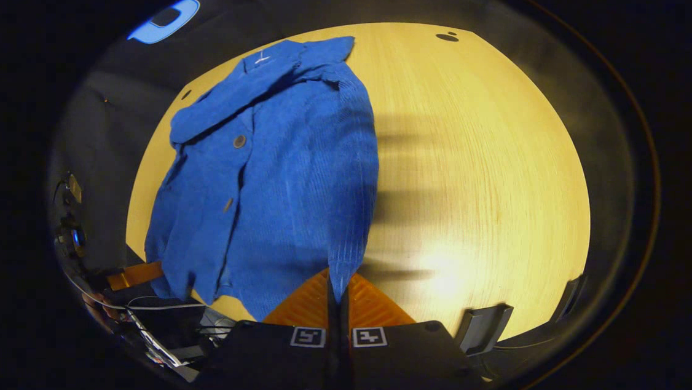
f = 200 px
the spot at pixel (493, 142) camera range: 17.2 centimeters
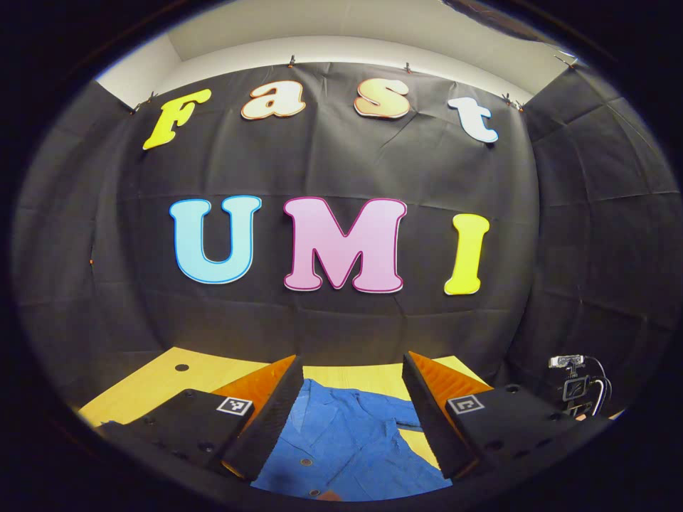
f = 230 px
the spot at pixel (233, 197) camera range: 61.9 centimeters
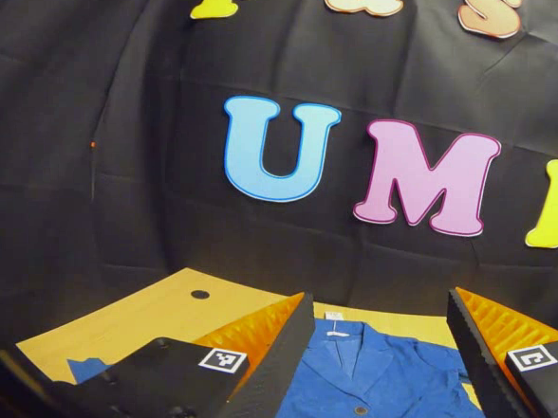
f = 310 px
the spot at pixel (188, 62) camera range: 86.0 centimeters
